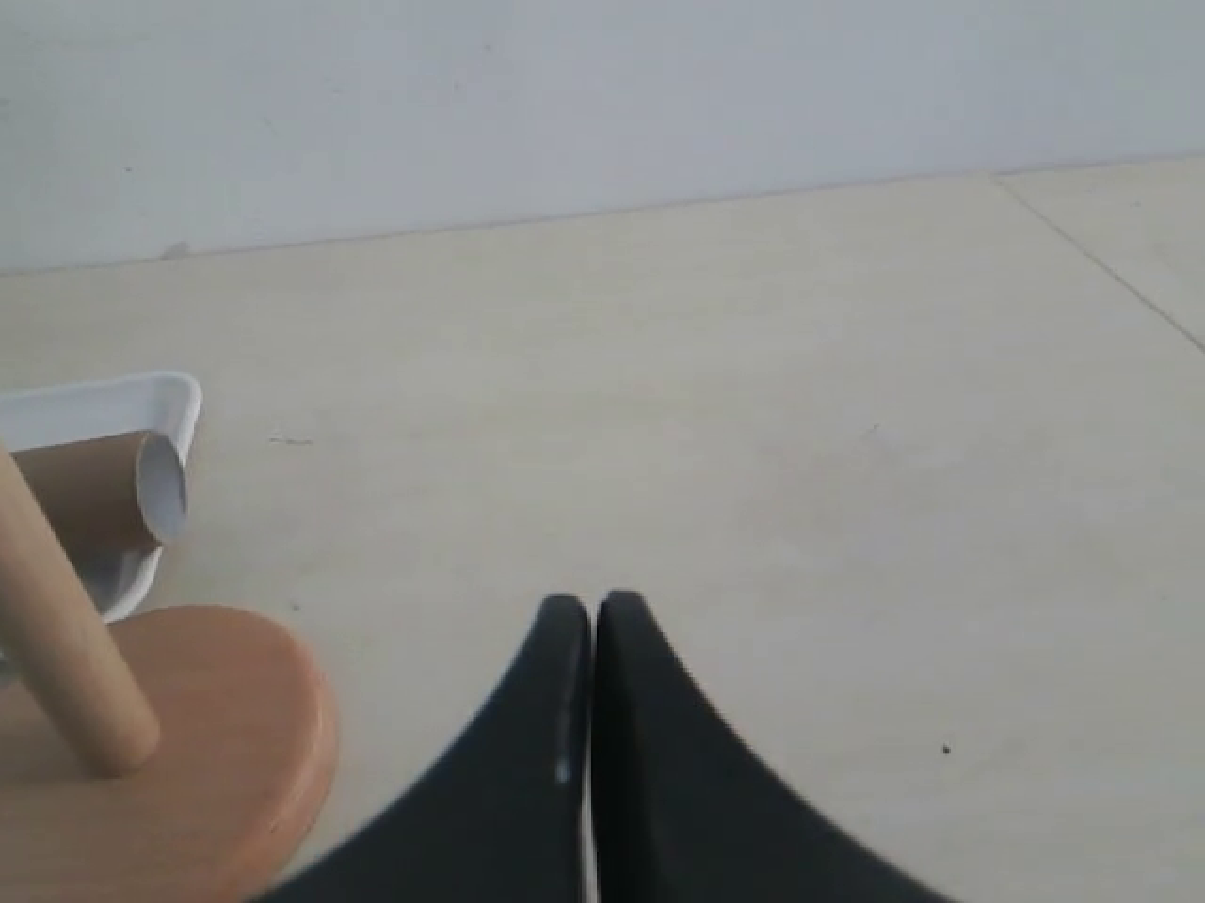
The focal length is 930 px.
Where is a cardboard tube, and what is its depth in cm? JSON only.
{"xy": [110, 493], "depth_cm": 36.8}
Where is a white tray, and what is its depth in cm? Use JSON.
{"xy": [51, 414], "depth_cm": 49.8}
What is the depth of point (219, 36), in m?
0.577
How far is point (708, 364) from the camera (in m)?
0.497
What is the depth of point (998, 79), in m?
0.640
